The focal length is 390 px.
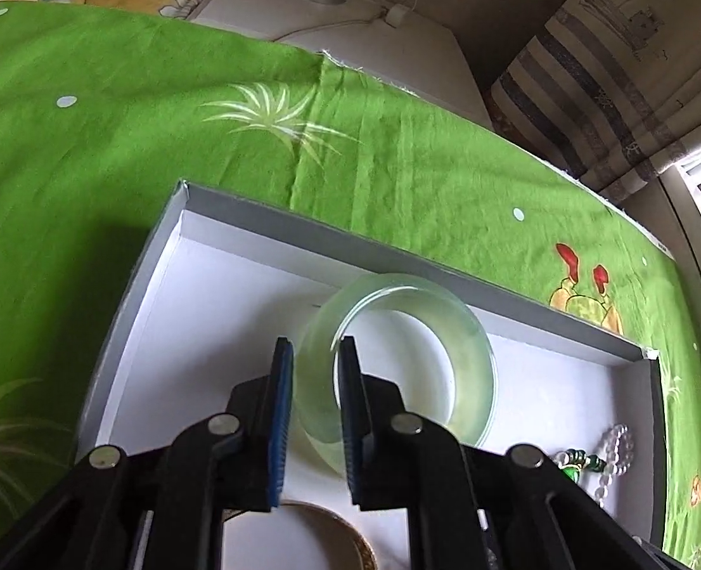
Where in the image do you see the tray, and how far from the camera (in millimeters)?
(508, 319), 172 millimeters

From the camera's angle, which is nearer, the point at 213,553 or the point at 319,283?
the point at 213,553

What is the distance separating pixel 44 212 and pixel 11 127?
2.27 inches

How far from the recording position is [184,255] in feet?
0.428

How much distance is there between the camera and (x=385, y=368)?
14.9 centimetres

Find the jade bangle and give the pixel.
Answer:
(400,364)

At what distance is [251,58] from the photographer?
19.5 centimetres

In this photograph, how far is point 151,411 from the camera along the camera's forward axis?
0.349ft

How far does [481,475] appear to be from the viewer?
0.244ft

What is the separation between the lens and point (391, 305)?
0.495 ft

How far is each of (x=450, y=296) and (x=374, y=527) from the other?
3.59 inches

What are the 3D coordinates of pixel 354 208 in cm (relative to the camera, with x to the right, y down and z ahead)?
(0.2, -3.6, 18.1)

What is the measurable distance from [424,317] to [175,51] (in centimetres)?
19.4

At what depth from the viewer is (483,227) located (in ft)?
0.715

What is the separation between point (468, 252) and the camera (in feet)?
0.666

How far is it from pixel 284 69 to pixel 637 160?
1.695ft

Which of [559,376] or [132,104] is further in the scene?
[559,376]

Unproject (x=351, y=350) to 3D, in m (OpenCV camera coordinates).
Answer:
(0.000, 0.019, 0.114)

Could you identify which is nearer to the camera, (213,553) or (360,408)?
(213,553)
